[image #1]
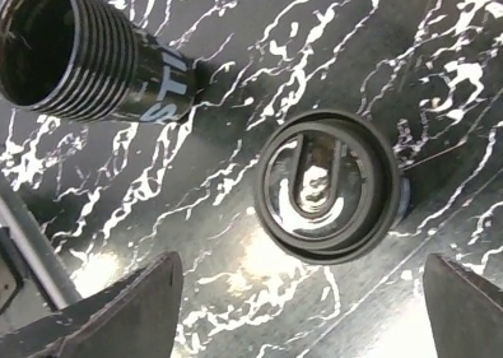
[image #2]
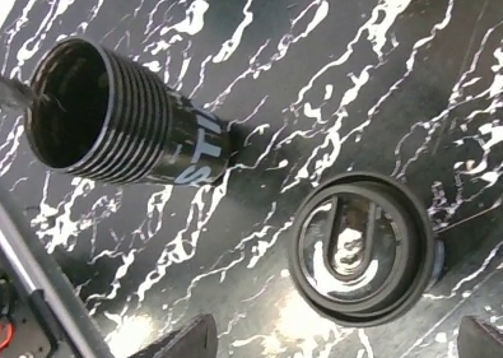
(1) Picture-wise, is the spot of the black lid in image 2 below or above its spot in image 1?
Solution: below
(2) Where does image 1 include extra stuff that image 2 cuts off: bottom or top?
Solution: bottom
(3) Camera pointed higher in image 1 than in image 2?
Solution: no
